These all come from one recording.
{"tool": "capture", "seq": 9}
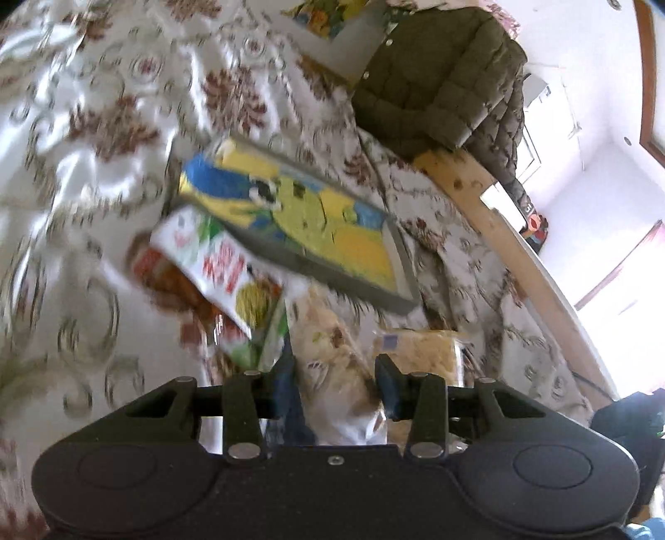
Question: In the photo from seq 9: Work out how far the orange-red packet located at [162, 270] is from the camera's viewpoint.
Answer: Around 24.3 cm.

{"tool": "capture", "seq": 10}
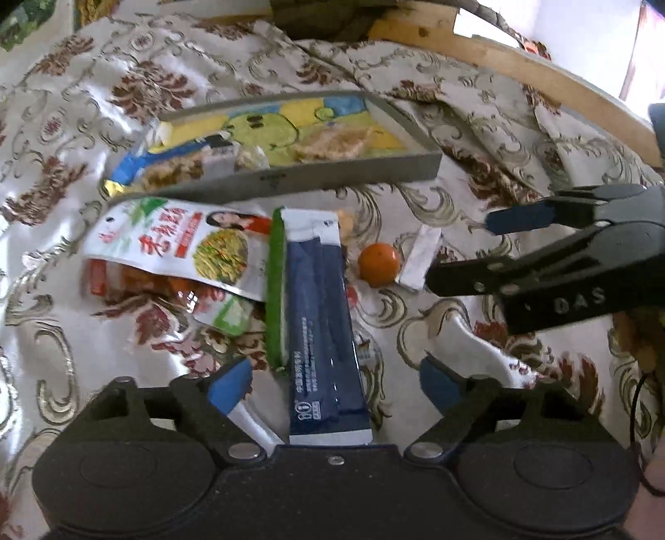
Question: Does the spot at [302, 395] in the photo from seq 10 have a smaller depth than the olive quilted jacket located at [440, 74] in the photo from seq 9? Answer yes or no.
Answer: Yes.

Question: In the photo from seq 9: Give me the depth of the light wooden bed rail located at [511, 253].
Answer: Around 62.5 cm.

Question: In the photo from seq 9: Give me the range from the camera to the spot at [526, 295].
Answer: Around 59.5 cm.

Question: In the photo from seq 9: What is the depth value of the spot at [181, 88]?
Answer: Around 39.9 cm.

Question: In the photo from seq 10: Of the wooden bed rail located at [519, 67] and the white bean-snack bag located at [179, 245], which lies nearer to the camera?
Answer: The white bean-snack bag.

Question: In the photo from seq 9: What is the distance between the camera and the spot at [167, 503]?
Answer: Around 4.0 cm.

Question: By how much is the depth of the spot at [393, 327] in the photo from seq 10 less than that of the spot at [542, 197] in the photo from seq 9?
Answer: 210.1 cm.

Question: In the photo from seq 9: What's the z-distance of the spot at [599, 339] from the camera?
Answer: Around 201.9 cm.

